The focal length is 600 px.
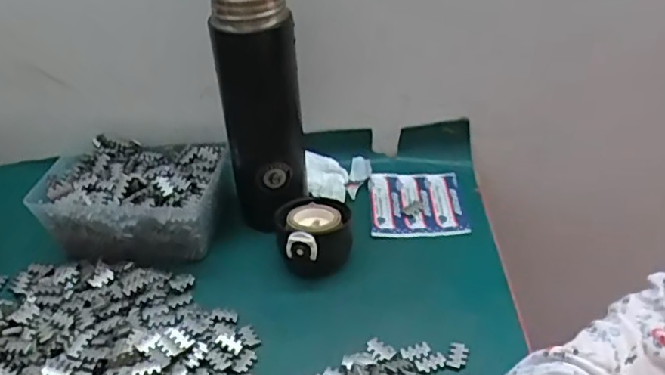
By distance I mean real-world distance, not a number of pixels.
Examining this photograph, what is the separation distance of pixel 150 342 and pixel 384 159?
0.934 ft

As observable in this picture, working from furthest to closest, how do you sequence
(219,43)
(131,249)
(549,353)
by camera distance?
1. (131,249)
2. (219,43)
3. (549,353)

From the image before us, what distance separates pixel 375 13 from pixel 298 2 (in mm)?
87

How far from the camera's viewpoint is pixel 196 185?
51.4 centimetres

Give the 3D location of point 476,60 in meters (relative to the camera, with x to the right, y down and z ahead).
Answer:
(0.116, -0.102, 0.485)

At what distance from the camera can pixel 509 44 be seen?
45.1 centimetres

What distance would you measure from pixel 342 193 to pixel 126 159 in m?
0.208

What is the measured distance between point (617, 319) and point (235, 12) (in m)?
0.321

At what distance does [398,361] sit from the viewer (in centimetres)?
41.1

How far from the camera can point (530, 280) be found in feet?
2.543

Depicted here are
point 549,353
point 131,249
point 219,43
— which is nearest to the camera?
point 549,353

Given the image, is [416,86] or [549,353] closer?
[549,353]

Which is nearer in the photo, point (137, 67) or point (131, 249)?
point (131, 249)

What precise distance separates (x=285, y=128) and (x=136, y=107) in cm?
18.3

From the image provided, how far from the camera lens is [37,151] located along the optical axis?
0.638 metres

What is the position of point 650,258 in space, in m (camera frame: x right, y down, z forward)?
(0.377, 0.085, 0.712)

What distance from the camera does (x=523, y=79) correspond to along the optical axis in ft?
1.667

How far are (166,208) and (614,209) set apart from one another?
0.483 metres

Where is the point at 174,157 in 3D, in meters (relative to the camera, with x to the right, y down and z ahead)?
(-0.151, -0.029, 0.575)

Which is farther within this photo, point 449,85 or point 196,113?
point 196,113

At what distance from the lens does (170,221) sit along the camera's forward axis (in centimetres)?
48.7

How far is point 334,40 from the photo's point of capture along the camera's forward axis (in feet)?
1.773

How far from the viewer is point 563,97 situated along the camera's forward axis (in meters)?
0.528
